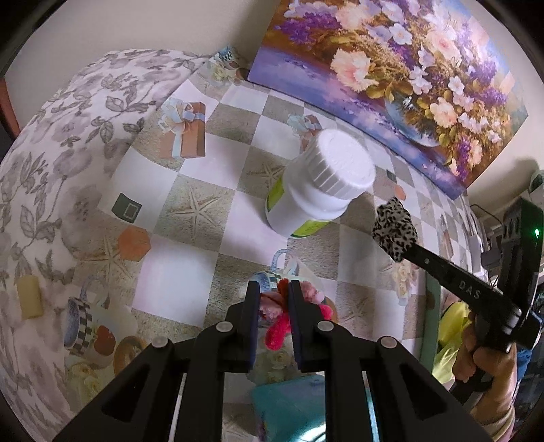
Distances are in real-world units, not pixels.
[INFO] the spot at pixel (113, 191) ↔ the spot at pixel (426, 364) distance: 43.7 cm
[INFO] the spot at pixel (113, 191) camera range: 14.4 cm
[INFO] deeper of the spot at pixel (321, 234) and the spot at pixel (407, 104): the spot at pixel (407, 104)
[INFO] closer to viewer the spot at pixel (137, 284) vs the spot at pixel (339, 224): the spot at pixel (137, 284)
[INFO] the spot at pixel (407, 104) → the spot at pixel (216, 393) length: 44.5 cm
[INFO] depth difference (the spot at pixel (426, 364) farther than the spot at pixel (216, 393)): 15.3 cm
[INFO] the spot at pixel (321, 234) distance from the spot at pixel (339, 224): 3.0 cm
